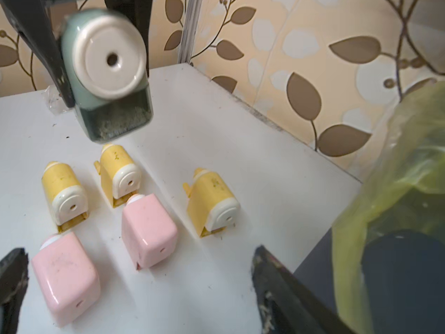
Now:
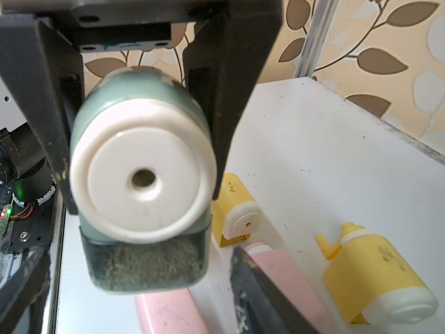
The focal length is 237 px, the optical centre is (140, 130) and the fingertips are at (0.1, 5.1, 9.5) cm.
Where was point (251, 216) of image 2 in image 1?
[132, 175]
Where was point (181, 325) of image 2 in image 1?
[71, 267]
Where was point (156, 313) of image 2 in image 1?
[50, 265]
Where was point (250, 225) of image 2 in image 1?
[131, 183]
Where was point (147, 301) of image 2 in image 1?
[42, 260]
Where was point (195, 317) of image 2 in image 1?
[83, 258]
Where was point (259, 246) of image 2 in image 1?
[137, 196]
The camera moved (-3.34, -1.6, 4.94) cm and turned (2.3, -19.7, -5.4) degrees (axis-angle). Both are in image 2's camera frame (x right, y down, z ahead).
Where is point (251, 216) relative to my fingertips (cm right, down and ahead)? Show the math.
In image 1: (132, 175)
Lens distortion: small
With the camera's turn undone = (132, 175) rotated by (-2.3, 19.7, 5.4) degrees = (211, 190)
Shift in x = 211 - 251 = -40 px
Pixels from centre = 211 - 140 = 71 px
Depth = (focal length * move right - pixels from centre * move ahead) / shift = (237 * (-3.34) - 71 * 4.94) / (-40) = (-791.58 - 350.74) / (-40) = -1142.32 / (-40) = 28.6 cm
Right of the camera ≈ 13.4 cm
Down from the camera ≈ 9.7 cm
Offset = (right, down, depth) - fingertips = (13.4, 9.7, 28.6) - (0.1, 5.1, 9.5) = (13.3, 4.6, 19.1) cm
Would closing now pinch that exact spot? no
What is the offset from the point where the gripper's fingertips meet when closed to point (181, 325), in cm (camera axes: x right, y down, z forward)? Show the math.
In image 1: (71, 267)
Lens distortion: small
With the camera's turn undone = (71, 267) rotated by (-2.3, 19.7, 5.4) degrees = (141, 270)
Shift in y = 270 - 325 = -55 px
Pixels from centre = 270 - 130 = 140 px
Depth = (focal length * move down - pixels from centre * move ahead) / shift = (237 * (-1.6) - 140 * 4.94) / (-55) = (-379.2 - 691.6) / (-55) = -1070.8 / (-55) = 19.5 cm
Right of the camera ≈ 3.3 cm
Down from the camera ≈ 15.0 cm
Offset = (right, down, depth) - fingertips = (3.3, 15.0, 19.5) - (0.1, 5.1, 9.5) = (3.2, 9.9, 10.0) cm
Would closing now pinch that exact spot? no
